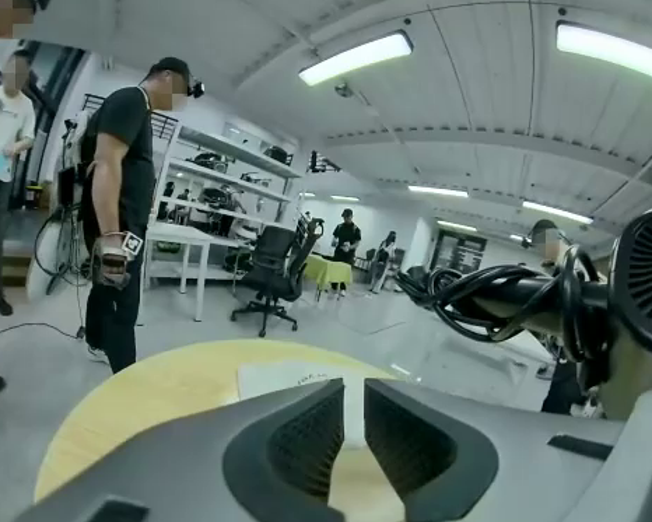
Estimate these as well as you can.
Which is nearer in depth, point (416, 98) or point (172, 318)? Answer: point (172, 318)
What's the z-distance of point (312, 109) from the camera (m)? Answer: 3.12 m
How far from the camera would you say point (339, 321) is (m)? Answer: 2.82 m
Quick one: depth of point (490, 312) (m)? Answer: 0.12 m
